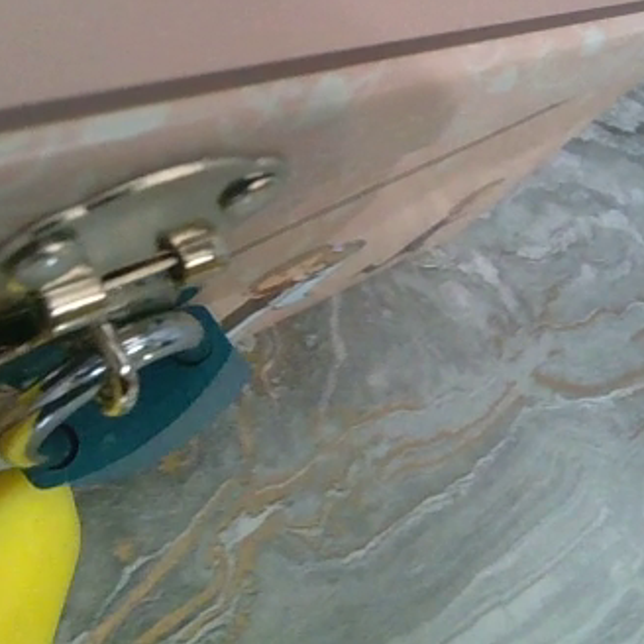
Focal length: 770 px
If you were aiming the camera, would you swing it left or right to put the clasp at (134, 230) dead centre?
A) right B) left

B

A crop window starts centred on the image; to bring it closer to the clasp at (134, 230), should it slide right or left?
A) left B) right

A

